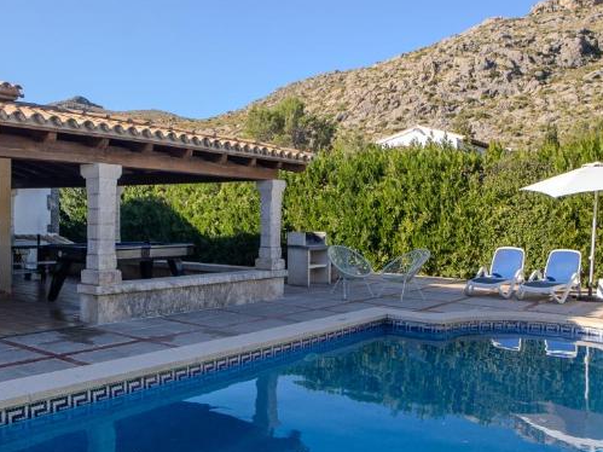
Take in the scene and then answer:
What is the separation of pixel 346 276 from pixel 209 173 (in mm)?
3368

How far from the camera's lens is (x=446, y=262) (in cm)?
1477

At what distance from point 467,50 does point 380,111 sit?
32.0ft

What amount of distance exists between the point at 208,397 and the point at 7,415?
6.78ft

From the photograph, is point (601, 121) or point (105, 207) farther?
point (601, 121)

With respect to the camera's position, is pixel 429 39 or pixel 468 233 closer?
pixel 468 233

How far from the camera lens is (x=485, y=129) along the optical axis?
4625 cm

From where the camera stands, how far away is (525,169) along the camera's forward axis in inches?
545

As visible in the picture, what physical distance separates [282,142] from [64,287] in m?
36.0

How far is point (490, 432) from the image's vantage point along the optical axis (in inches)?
232

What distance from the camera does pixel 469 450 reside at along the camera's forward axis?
5.46 metres

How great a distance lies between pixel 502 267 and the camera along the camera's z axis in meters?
12.8

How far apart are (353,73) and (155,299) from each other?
184 ft

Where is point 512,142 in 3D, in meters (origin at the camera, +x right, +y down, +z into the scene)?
(12.57, -5.02, 41.70)

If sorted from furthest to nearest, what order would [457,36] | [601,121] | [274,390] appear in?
[457,36], [601,121], [274,390]

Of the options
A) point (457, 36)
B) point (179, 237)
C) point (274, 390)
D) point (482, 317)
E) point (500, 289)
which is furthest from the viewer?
point (457, 36)

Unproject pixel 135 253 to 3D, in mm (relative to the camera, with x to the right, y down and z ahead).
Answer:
(-2691, 441, 10515)

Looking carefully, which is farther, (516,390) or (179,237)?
(179,237)

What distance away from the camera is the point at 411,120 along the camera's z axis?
172 feet

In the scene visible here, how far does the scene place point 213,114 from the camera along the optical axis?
197 feet

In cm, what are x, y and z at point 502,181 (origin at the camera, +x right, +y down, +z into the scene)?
(399, -88, 1391)

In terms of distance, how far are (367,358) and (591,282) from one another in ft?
19.4

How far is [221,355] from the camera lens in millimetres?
7179
